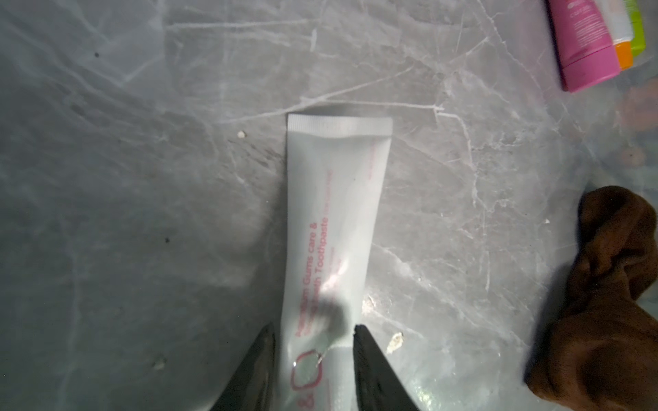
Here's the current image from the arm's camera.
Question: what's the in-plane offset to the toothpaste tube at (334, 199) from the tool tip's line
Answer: right: 6 mm / up: 43 mm

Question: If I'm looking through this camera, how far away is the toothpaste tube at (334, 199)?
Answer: about 105 mm

